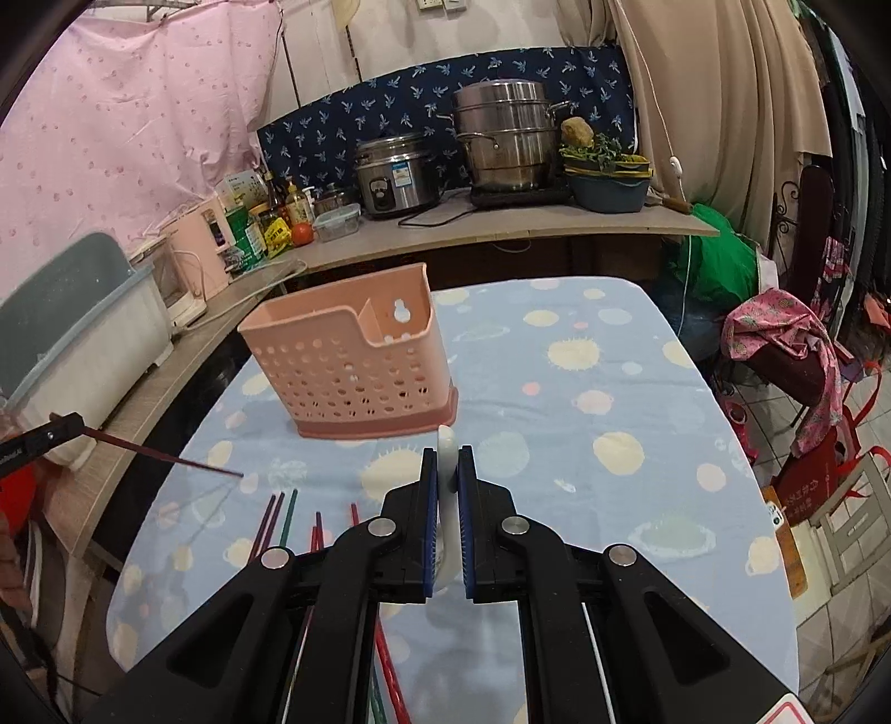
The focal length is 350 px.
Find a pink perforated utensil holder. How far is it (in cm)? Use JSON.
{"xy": [351, 355], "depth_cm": 28.6}
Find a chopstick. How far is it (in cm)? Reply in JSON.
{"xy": [385, 649], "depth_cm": 17.9}
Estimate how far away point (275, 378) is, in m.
0.321
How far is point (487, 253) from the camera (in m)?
0.816
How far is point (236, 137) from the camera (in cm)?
88.4
